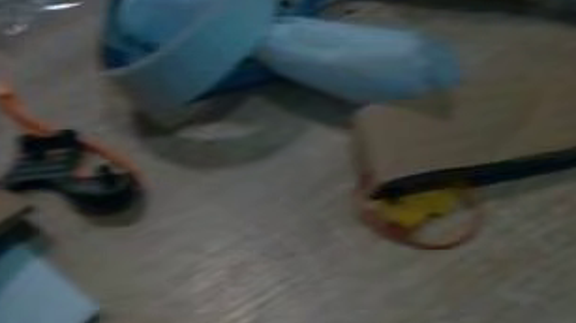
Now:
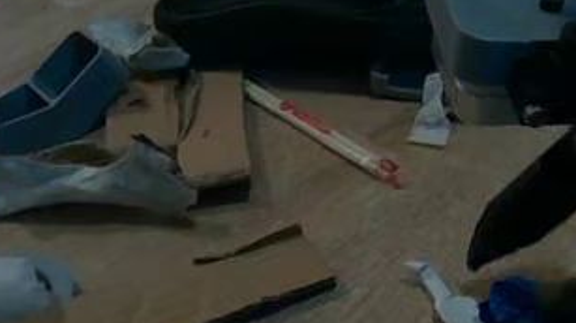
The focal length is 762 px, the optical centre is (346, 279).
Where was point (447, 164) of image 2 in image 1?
out of view
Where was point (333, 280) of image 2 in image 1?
out of view
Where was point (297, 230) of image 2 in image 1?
out of view
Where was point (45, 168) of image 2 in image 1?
out of view
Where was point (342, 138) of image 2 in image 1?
out of view
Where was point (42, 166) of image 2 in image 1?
out of view
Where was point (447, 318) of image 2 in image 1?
out of view
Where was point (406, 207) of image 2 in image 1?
out of view
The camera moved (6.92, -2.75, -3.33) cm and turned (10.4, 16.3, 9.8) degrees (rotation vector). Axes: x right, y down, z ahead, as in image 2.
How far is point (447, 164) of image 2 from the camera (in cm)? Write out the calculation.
In image 1: out of view, so can't triangulate
Depth by eye ≈ 38.4 cm
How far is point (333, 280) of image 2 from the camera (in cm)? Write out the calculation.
In image 1: out of view, so can't triangulate
Depth by eye ≈ 32.4 cm
